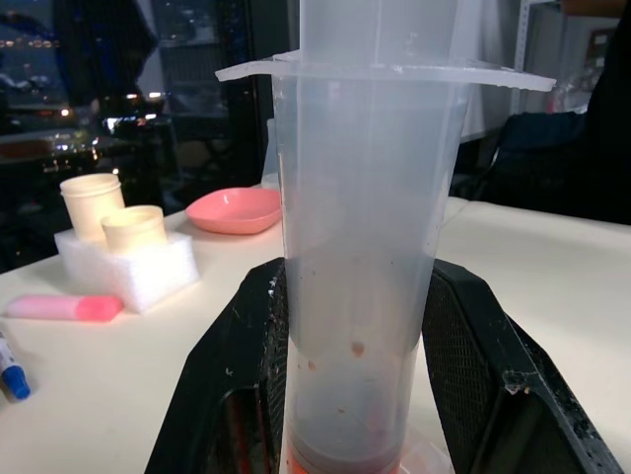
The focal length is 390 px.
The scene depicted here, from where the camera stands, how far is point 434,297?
0.09 meters

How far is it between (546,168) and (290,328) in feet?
3.03

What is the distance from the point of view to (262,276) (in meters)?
0.09

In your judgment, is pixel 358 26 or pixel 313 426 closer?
pixel 358 26

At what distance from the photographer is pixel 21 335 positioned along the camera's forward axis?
36.7cm

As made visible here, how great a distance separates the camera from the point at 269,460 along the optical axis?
0.07 meters

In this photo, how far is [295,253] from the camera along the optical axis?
85 mm

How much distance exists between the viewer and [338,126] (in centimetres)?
7.0

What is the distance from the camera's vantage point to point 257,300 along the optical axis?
7.8 cm

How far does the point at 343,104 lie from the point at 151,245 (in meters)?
0.37

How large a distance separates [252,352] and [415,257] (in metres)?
0.04

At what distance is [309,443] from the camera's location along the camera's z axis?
9.9 centimetres

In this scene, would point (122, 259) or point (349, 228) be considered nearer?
point (349, 228)

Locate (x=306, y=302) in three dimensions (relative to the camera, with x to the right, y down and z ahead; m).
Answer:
(-0.002, 0.014, 0.087)

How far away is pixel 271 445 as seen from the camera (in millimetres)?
65

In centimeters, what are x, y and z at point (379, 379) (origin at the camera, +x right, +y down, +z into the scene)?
(1.5, 3.3, 9.1)

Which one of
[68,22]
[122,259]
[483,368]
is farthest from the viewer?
[68,22]

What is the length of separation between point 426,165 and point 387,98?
15 mm

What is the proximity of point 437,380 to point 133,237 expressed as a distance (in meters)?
0.37

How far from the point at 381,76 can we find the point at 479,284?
0.147 ft

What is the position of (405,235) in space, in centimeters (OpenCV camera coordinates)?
(1.8, -0.1, 7.7)

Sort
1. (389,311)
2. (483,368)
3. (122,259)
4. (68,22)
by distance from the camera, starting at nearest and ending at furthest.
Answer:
(483,368)
(389,311)
(122,259)
(68,22)

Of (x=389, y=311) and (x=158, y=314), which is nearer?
(x=389, y=311)
